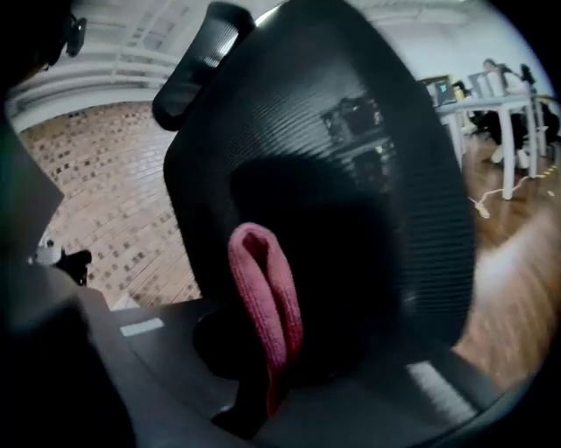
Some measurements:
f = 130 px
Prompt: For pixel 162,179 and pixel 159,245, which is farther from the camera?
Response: Farther: pixel 162,179

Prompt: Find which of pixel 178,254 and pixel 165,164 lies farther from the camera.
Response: My answer is pixel 178,254.

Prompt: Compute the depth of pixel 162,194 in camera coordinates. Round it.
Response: I'd say 0.87m.

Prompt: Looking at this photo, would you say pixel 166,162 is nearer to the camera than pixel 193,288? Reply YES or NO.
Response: YES

